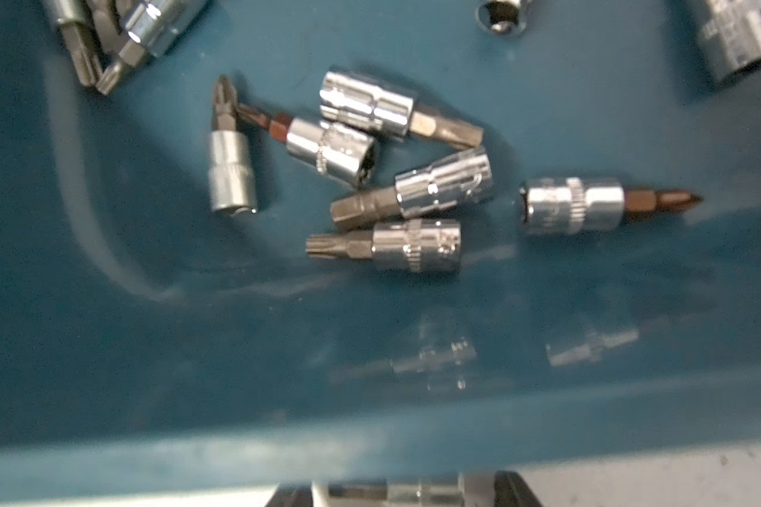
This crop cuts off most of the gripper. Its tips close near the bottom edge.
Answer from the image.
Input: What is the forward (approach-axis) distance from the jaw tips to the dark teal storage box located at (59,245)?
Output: about 2.7 cm
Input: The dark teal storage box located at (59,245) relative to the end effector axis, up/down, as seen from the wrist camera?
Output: up: 4.9 cm
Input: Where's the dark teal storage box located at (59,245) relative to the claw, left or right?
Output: left
